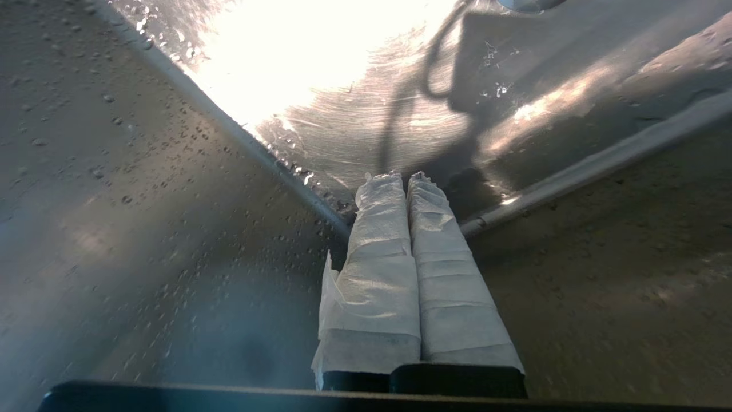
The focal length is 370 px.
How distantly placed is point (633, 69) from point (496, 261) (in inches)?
5.10

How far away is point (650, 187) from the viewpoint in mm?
192

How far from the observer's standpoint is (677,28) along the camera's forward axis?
0.173 metres

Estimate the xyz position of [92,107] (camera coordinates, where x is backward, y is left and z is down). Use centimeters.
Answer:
(-21.6, 16.3, -5.9)

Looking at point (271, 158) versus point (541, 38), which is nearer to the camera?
point (541, 38)

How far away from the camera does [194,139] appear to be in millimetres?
250

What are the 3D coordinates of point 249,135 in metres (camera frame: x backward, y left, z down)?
(-0.267, 0.086, -0.052)

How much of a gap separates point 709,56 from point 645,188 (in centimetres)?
6.7

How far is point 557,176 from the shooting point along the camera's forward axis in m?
0.230

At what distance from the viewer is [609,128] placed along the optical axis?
20.8 cm

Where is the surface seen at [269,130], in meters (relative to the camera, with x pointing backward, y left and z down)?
(-0.261, 0.070, -0.055)

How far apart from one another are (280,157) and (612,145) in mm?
215

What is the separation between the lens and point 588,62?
0.192 m

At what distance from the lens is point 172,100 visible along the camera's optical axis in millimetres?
248

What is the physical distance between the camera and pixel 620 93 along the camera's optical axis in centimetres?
19.6

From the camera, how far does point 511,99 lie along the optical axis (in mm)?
213

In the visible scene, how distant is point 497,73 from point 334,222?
0.161m

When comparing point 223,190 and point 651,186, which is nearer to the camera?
point 651,186

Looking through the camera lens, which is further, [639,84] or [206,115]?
[206,115]

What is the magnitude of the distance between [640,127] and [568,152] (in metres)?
0.037

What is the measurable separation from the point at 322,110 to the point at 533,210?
0.152 m
